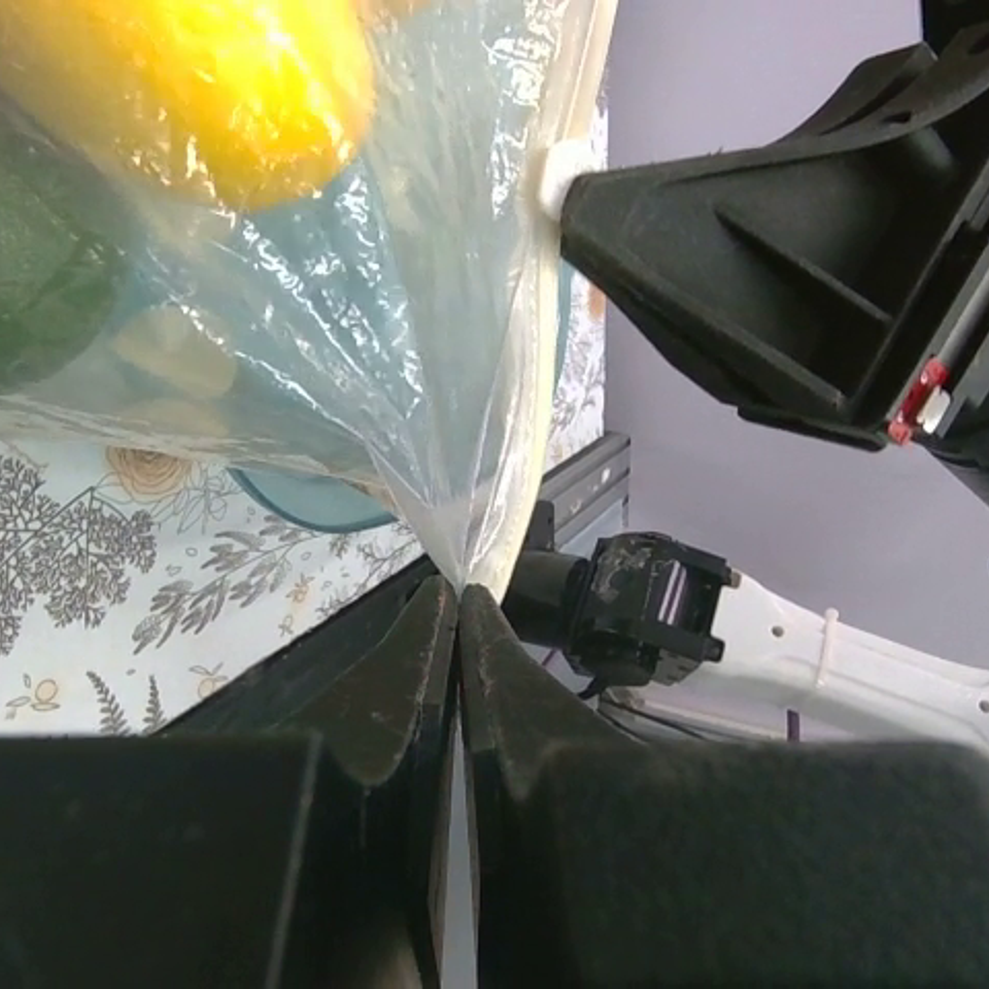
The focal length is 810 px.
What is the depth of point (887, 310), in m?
0.182
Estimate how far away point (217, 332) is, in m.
0.172
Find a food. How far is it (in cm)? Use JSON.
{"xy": [19, 227], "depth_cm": 15.7}
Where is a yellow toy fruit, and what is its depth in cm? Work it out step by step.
Pixel: (229, 101)
Edges: (21, 106), (371, 106)
Apparent size = 371 - 21 = 350 px
True size ≈ 6.6 cm
Depth = focal length * true size / apparent size = 810 * 6.6 / 350 = 15.3 cm
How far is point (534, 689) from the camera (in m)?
0.093
